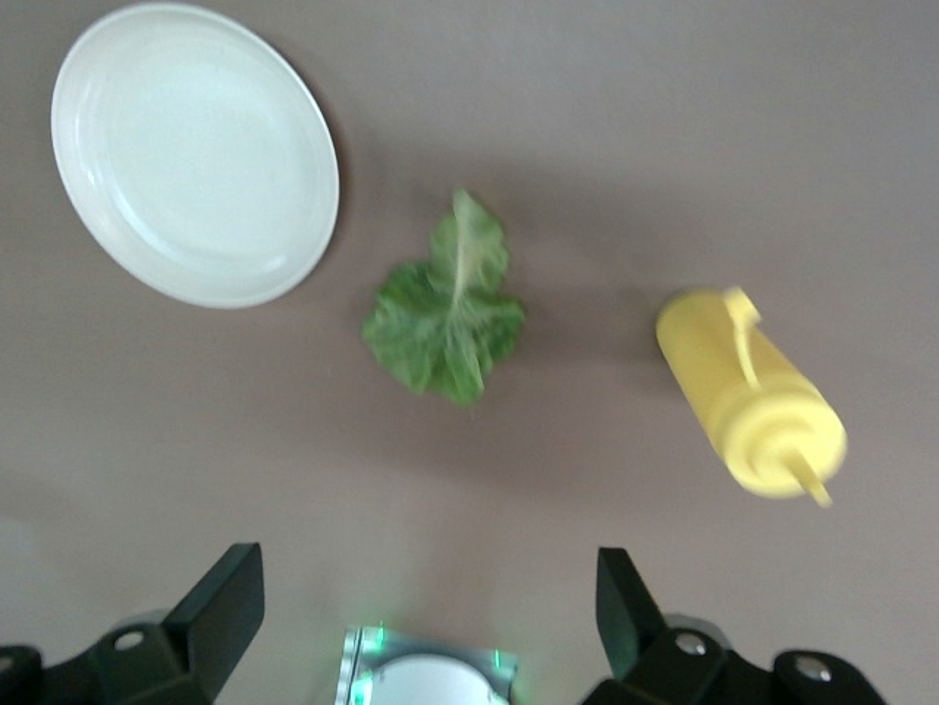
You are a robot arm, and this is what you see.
- If every pixel's x is replaced by image width minus x, does the bottle at pixel <768, 422> then sit to the left or right of the leaf at pixel <442, 323>? Answer in JSON.
- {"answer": "left"}
- If the leaf at pixel <442, 323> and the bottle at pixel <768, 422> swapped places, which way would the bottle at pixel <768, 422> have to move across the image, right or left? Answer in JSON.
- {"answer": "left"}
- If I poke the plate at pixel <194, 146> on its left side, will it slide toward the centre of the photo? Answer in JSON.
- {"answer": "yes"}
- If the camera may only move in a straight line, which of the leaf at pixel <442, 323> or the bottle at pixel <768, 422> is the longer trip to bump? Answer in JSON.
- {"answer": "the leaf"}
- Advising a photographer using on-camera flash on two matching objects: which risks being overexposed, the bottle at pixel <768, 422> or the leaf at pixel <442, 323>? Answer in JSON.
- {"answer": "the bottle"}
